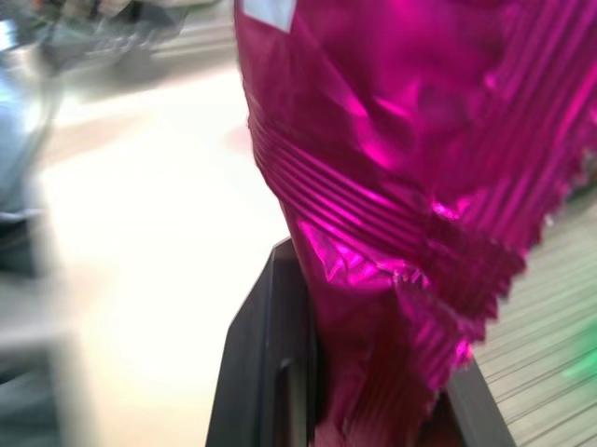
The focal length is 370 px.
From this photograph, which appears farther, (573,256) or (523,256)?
(573,256)

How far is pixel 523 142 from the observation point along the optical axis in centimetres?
5.3

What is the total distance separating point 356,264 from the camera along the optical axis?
0.062 metres

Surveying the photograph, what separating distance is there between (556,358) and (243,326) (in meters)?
0.283

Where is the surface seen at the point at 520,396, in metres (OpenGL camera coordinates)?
(0.149, -0.115, -0.241)

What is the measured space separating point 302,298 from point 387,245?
0.018 metres

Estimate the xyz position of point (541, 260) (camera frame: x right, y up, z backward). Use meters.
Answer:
(0.213, -0.032, -0.315)

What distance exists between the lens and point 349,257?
63mm

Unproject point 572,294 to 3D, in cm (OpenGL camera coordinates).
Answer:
(22.3, -5.8, -29.2)

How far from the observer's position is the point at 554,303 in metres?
0.287

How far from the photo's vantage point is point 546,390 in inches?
9.59

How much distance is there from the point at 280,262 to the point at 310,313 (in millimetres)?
12

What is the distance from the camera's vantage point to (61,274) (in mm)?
298

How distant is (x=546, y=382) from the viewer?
247mm

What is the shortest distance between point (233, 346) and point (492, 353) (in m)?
0.257

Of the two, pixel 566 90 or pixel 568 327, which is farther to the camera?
pixel 568 327

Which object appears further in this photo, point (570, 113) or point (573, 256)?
point (573, 256)

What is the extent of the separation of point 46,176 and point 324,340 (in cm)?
41.7

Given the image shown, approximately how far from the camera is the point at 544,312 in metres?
0.282

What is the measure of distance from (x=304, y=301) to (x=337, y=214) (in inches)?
0.68

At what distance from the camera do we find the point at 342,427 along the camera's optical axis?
0.067 metres
